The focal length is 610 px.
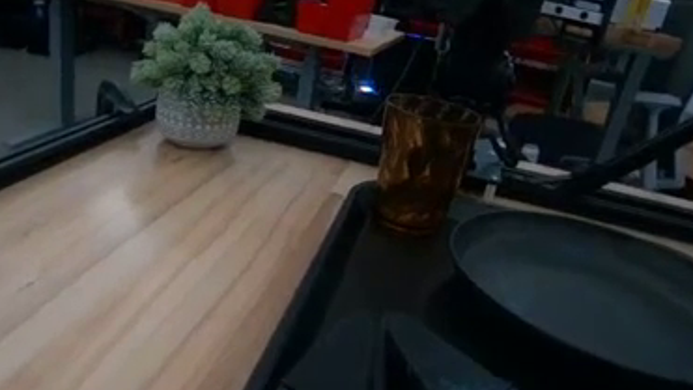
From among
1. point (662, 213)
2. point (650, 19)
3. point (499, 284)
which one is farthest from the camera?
point (650, 19)

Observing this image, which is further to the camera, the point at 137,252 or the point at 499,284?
the point at 499,284

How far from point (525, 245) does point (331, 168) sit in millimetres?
253

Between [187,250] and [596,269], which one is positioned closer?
[187,250]

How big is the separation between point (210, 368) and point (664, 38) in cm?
228.7

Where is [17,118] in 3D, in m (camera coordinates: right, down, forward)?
(-1.634, -0.378, 2.978)

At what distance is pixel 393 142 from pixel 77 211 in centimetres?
27.9

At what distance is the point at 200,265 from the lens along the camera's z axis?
453 mm

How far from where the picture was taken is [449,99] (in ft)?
2.222

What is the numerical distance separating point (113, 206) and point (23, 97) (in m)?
3.226

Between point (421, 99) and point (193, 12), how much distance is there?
275mm

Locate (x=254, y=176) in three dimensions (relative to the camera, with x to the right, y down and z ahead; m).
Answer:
(-0.098, -0.019, 0.645)

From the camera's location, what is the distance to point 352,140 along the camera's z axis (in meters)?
0.781

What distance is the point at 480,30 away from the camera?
502 mm

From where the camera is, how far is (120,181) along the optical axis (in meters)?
0.565

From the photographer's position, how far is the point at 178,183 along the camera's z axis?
0.588 meters

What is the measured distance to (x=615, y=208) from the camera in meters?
0.720

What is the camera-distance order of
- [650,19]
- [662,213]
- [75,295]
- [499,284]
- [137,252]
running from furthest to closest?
[650,19]
[662,213]
[499,284]
[137,252]
[75,295]

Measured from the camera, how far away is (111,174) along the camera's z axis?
575 millimetres

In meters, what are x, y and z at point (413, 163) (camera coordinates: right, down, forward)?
(0.060, -0.028, 0.553)

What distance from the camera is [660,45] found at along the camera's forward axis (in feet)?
7.136

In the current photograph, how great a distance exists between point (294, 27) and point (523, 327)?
6.519ft

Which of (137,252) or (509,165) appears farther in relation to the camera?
(509,165)
